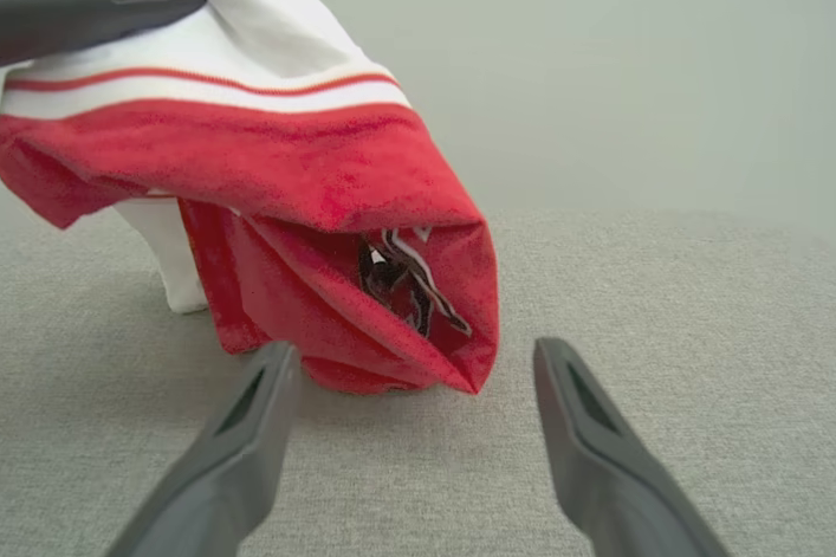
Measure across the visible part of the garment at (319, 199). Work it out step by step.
Actual size ~ 16.2 cm
Endpoints: (106, 45), (498, 329)
Size in the image = sqrt((498 - 106)**2 + (329 - 45)**2) = 484 px
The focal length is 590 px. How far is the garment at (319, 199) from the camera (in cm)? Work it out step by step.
Distance from the camera = focal length * actual size / size in the image = 590 * 16.2 / 484 = 19.7 cm
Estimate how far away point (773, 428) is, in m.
0.27
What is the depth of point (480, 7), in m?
0.67
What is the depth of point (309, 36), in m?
0.19
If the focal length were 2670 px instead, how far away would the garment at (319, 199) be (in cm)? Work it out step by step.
Distance from the camera = focal length * actual size / size in the image = 2670 * 16.2 / 484 = 89.4 cm
